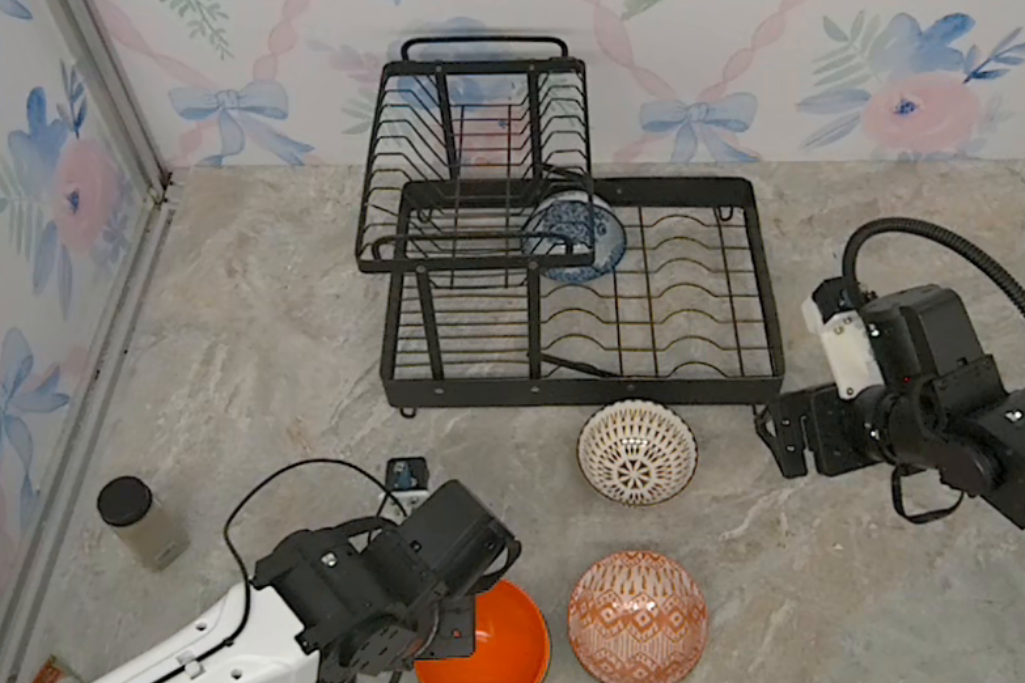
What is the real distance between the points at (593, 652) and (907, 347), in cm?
38.7
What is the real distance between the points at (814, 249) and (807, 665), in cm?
48.9
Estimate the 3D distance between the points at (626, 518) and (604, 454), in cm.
6.5
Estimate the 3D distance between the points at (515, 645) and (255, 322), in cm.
48.4
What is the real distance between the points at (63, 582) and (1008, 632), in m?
0.861
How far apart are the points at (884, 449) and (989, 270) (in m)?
0.180
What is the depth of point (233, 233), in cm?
117.1
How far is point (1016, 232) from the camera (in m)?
1.181
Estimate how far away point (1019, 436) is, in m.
0.580
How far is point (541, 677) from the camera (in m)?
0.792
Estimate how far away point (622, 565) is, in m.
0.849
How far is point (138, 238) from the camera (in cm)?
122.8
